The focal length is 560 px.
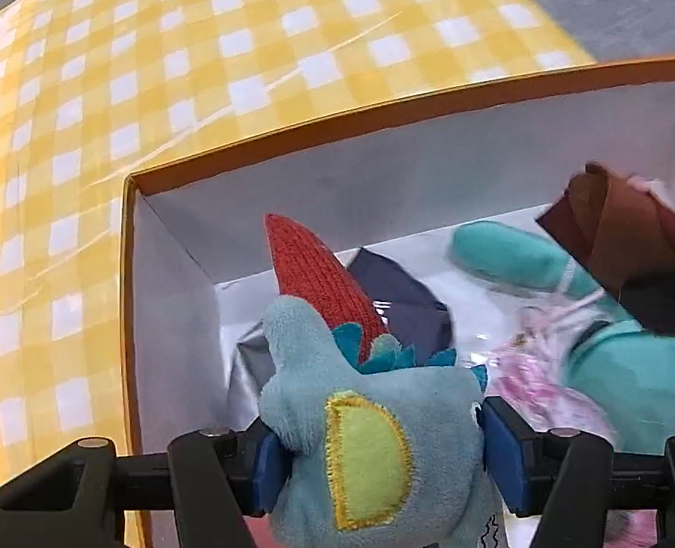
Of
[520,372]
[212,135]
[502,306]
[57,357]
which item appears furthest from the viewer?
[212,135]

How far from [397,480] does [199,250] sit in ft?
0.690

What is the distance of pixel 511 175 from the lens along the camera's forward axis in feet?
0.931

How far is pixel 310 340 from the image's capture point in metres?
0.128

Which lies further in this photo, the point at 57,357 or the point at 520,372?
the point at 57,357

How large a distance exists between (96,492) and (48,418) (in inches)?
11.38

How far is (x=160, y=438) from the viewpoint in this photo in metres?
0.204

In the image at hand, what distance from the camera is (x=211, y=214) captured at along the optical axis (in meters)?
0.272

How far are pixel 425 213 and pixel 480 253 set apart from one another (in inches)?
1.52

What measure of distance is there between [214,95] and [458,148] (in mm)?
224

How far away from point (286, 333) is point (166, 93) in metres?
0.352

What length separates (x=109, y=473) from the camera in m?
0.084

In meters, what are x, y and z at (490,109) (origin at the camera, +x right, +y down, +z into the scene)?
(0.068, -0.074, 0.237)

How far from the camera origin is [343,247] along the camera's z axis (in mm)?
323

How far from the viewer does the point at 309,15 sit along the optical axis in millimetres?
427

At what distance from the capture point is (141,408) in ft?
0.651

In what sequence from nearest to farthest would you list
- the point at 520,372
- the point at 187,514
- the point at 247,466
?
the point at 187,514 < the point at 247,466 < the point at 520,372

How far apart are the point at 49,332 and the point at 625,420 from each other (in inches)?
13.65

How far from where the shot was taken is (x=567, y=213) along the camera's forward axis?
0.574ft

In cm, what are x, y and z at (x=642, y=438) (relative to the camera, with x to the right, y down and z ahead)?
(13.0, 7.2, 20.8)

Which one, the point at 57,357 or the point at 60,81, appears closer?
the point at 57,357

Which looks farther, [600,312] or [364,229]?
[364,229]

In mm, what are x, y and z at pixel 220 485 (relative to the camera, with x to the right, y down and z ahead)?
(-19, 33, 82)
